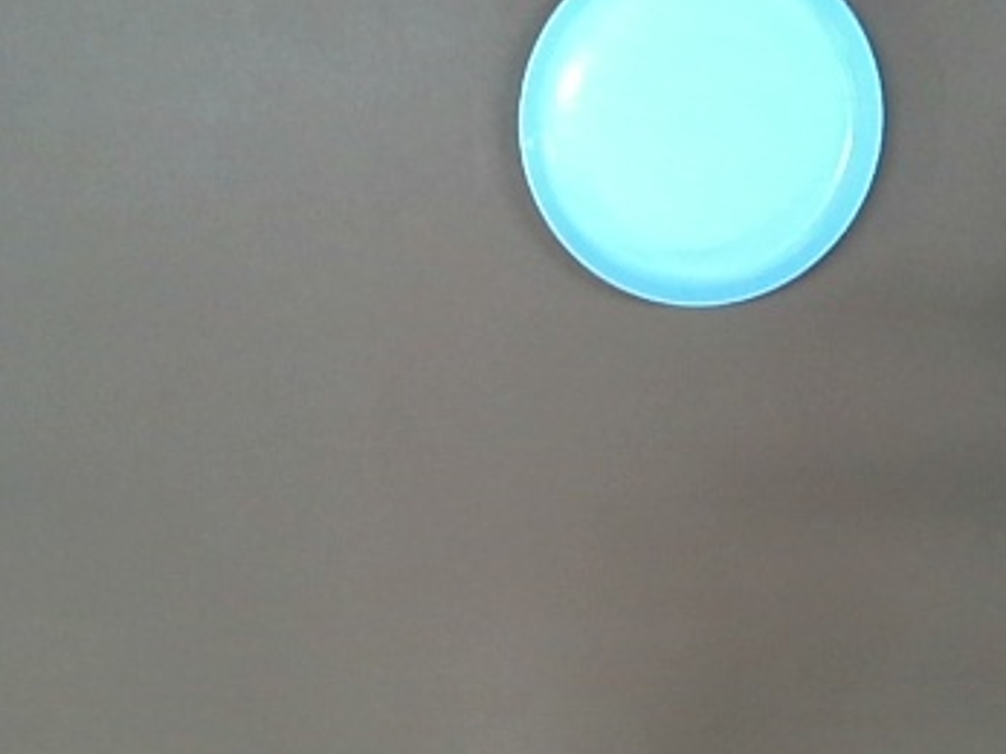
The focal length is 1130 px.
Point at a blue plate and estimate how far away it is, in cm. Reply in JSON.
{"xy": [703, 114], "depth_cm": 58.4}
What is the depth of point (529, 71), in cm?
57.1
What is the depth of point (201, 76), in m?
0.595
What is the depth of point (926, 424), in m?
0.624
